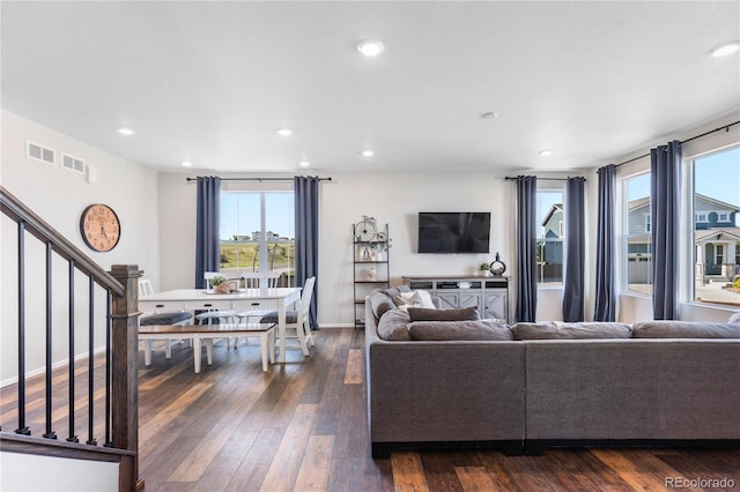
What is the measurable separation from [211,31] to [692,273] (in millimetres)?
5322

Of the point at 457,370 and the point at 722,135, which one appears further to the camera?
the point at 722,135

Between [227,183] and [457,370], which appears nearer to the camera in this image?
[457,370]

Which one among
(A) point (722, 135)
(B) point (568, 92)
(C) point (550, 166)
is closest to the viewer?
(B) point (568, 92)

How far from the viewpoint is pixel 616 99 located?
132 inches

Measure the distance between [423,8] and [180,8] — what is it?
131 cm

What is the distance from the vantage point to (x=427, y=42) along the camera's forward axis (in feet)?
7.93

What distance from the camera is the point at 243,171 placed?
6.19 m

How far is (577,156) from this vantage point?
17.5ft

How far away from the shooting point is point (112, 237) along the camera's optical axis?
503 cm

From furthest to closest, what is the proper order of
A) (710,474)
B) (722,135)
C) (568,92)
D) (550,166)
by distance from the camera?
(550,166)
(722,135)
(568,92)
(710,474)

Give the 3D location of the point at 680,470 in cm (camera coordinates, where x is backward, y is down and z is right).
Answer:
(-209, 121, 168)

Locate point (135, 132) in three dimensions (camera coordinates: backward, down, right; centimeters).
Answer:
(-413, -122, -250)

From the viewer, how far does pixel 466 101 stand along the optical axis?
3369 mm

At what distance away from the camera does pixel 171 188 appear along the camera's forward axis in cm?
623

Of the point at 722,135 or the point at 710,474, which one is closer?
the point at 710,474

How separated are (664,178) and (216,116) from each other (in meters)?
4.95

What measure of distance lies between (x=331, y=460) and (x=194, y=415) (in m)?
1.26

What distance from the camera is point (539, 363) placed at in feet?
7.36

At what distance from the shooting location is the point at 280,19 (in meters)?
2.19

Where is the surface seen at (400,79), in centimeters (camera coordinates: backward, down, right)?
(-293, -127, 23)

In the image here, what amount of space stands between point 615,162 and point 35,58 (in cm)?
652

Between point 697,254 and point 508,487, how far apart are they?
397cm
